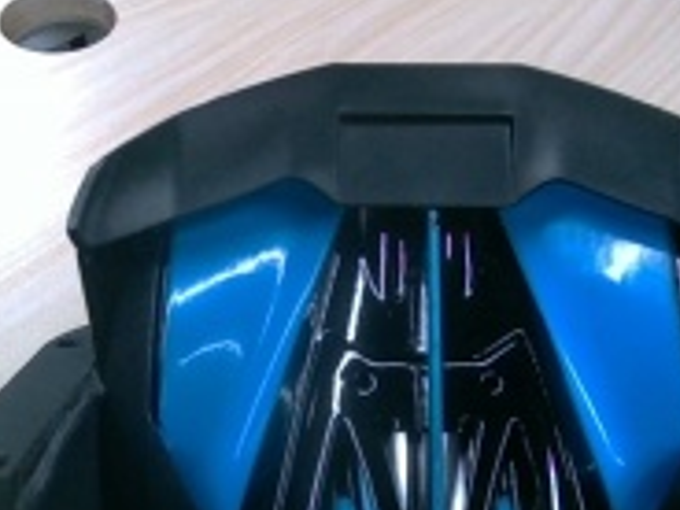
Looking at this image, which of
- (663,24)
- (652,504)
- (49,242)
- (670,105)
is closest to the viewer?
(652,504)

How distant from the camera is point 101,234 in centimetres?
7.5

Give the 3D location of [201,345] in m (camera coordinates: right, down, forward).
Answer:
(-0.013, 0.009, 0.076)

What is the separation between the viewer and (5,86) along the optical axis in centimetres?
32.2

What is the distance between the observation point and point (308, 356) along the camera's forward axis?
2.96 inches

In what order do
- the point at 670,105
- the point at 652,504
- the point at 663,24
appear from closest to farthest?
the point at 652,504 → the point at 670,105 → the point at 663,24

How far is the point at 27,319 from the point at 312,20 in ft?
0.64

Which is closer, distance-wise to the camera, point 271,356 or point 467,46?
point 271,356

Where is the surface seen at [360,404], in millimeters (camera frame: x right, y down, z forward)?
(2, 14, 74)

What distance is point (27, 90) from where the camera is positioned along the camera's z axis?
32.2cm

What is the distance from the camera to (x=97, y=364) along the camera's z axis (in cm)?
7.9

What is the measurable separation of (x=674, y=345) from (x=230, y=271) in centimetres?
4.2

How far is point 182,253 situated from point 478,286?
28mm

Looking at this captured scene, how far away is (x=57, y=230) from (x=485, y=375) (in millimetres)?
232

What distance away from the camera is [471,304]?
75 mm

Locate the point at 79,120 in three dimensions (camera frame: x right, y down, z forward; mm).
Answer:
(-101, -52, 314)

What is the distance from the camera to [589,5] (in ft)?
1.33

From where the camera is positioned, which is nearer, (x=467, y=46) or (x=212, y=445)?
(x=212, y=445)

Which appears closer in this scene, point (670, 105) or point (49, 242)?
point (49, 242)

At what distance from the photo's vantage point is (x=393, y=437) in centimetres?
7.3

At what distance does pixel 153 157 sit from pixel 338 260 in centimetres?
2.0

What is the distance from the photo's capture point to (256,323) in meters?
0.08

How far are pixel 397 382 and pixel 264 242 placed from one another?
0.02 metres
